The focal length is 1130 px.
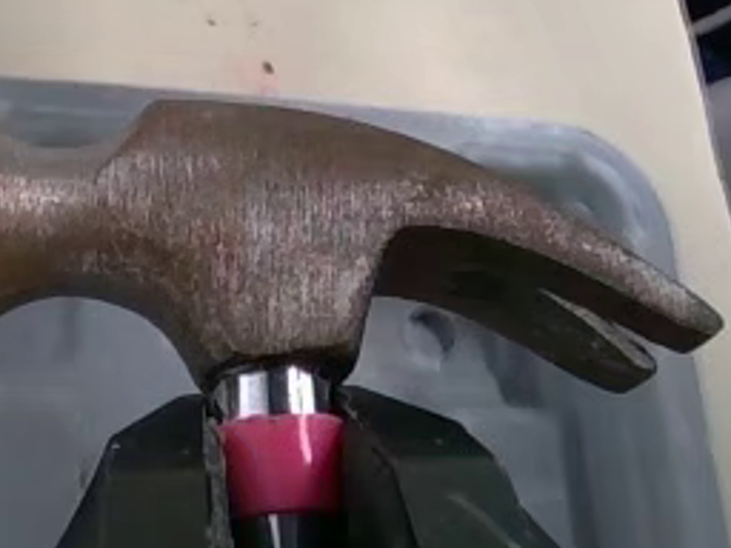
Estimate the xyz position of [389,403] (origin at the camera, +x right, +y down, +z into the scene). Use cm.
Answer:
(0.2, 1.1, 9.5)

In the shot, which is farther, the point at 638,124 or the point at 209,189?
the point at 638,124

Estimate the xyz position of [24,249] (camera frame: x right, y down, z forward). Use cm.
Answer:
(-2.9, -0.2, 9.2)

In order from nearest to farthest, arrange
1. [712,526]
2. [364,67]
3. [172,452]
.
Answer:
[172,452], [712,526], [364,67]

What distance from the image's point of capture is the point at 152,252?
96 millimetres

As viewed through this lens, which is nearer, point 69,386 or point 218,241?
point 218,241

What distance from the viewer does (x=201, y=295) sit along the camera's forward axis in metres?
0.096

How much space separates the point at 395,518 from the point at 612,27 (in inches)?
5.67

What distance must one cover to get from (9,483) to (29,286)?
0.038 metres

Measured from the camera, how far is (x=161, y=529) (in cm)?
7.3

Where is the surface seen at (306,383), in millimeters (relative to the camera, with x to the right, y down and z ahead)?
(-5, 10, 96)

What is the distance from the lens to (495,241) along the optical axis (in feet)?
0.335

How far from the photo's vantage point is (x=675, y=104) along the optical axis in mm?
200

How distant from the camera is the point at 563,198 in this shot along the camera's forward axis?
6.34 inches

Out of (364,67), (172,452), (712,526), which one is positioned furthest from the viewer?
(364,67)

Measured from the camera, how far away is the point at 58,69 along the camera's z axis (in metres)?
0.164

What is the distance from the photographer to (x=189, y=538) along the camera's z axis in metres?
0.073

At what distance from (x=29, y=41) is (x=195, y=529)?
0.112 meters

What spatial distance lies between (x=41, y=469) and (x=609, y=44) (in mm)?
125

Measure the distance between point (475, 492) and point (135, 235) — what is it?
0.037m

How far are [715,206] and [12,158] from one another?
13.3cm

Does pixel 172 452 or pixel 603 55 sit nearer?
pixel 172 452

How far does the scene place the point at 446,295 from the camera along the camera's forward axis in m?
0.108
